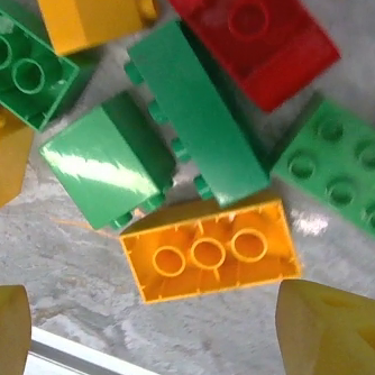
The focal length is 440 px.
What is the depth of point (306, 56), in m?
0.142
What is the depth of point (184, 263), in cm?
17.1
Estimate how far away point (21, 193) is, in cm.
20.6
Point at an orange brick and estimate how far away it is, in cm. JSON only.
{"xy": [206, 251], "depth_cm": 17.3}
